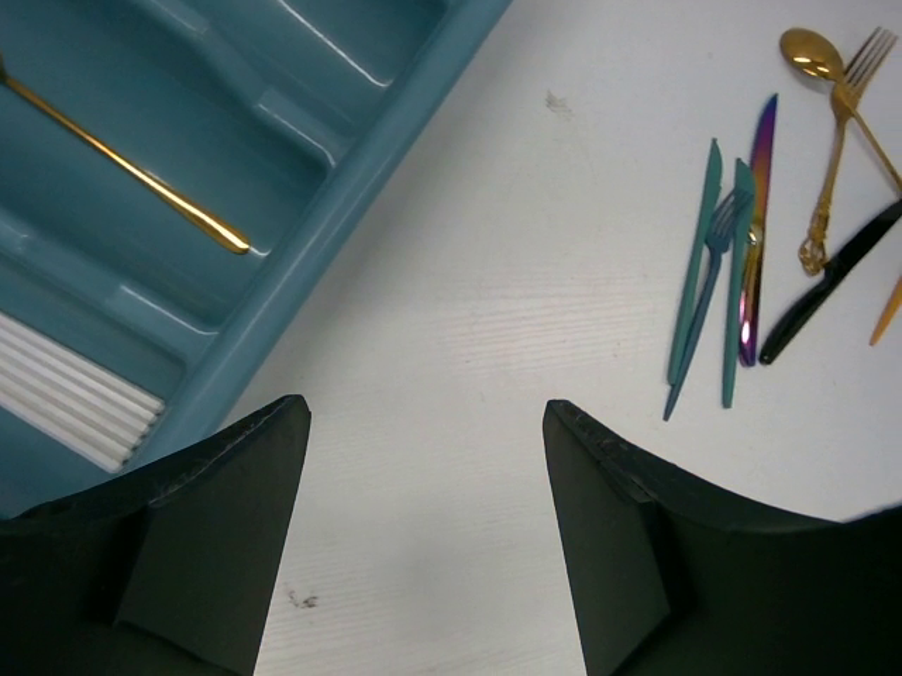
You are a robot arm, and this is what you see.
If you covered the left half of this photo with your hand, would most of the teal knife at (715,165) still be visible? Yes
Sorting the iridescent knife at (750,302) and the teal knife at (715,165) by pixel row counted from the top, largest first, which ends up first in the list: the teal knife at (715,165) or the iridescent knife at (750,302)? The iridescent knife
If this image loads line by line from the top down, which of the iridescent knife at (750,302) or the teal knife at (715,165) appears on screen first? The teal knife
